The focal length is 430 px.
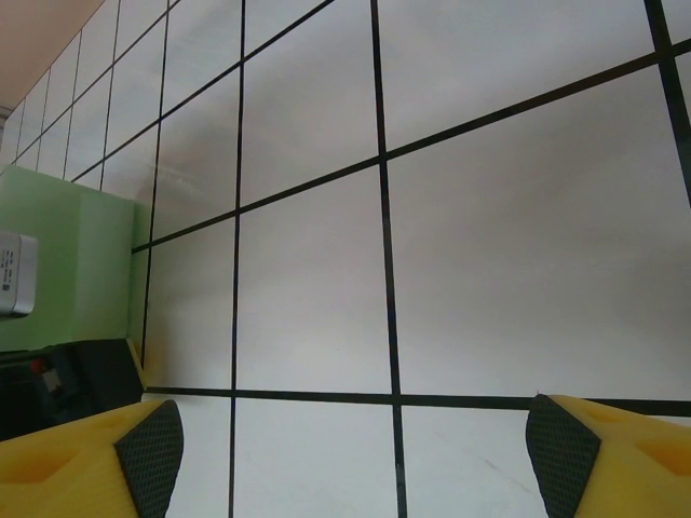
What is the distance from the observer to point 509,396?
13.7cm

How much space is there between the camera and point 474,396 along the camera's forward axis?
0.474ft

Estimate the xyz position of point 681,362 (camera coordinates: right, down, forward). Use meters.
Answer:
(0.089, 0.026, 0.112)

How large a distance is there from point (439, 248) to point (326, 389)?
0.255 feet

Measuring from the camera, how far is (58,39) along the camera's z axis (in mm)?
539

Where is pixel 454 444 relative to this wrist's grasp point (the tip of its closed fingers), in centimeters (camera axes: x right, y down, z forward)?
(3.5, 2.8, 5.3)

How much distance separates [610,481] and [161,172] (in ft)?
1.047

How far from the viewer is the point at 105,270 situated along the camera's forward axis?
30.3 centimetres

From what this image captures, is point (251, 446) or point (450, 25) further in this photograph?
point (251, 446)

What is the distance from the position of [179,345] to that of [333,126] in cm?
16.1

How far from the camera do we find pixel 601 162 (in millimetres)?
131

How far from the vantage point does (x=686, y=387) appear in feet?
0.363

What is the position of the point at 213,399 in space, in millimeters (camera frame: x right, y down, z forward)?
(-72, 75, 233)

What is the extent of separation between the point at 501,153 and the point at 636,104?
41mm

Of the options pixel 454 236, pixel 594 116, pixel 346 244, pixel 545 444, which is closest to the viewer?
pixel 545 444

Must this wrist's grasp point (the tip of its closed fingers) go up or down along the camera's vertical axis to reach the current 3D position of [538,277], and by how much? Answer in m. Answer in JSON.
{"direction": "up", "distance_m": 0.030}

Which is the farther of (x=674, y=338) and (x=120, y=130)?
(x=120, y=130)

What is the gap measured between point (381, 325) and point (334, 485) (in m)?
0.069

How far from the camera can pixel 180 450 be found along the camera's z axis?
0.096 m

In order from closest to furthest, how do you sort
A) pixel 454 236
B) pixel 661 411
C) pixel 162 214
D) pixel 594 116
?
pixel 661 411, pixel 594 116, pixel 454 236, pixel 162 214

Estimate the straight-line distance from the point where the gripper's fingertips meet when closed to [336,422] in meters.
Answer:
0.092

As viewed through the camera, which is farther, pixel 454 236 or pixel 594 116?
pixel 454 236

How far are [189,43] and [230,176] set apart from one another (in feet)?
0.442

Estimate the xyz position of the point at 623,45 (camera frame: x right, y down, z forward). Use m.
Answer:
(0.087, -0.068, 0.133)

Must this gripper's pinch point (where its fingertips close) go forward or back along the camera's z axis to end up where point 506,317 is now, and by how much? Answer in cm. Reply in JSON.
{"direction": "forward", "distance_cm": 4.9}

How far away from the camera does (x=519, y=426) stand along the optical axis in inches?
5.25

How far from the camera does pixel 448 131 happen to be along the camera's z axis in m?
0.167
